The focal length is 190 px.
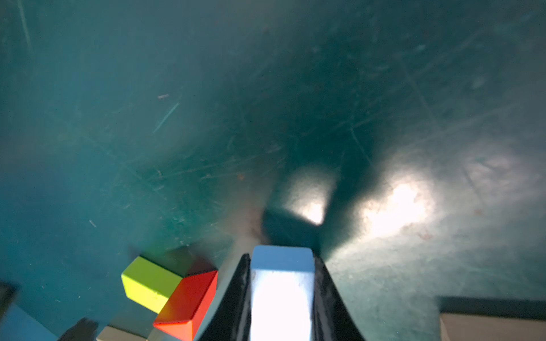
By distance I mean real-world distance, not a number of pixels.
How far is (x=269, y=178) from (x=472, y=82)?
0.071m

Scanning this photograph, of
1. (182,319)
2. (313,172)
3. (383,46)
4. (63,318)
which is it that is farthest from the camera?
(63,318)

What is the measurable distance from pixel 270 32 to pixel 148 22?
0.049 meters

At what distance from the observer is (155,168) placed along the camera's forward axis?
0.102 m

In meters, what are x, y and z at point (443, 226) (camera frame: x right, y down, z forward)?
(0.064, 0.019, 0.073)

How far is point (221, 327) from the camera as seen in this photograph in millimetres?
65

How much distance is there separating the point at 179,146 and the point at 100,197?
8.3cm

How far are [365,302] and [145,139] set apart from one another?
13.5 cm

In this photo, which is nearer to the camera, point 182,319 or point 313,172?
point 313,172

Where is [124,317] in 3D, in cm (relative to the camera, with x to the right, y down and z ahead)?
(-15.8, 14.5, 20.5)

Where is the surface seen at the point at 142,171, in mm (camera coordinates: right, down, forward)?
(-72, 0, 106)

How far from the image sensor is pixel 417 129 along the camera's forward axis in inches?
2.45

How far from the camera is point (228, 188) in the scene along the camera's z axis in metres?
0.094

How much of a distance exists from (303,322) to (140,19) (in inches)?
5.18

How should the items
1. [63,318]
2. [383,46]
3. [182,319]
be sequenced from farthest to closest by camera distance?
[63,318] → [182,319] → [383,46]

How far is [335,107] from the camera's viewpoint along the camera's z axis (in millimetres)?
66

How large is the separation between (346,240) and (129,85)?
0.383ft

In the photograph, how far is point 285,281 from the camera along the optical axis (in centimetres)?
8.0

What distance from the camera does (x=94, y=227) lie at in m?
0.145

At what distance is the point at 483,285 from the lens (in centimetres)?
7.8

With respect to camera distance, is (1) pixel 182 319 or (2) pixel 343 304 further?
(1) pixel 182 319

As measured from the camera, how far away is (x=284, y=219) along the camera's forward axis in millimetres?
92
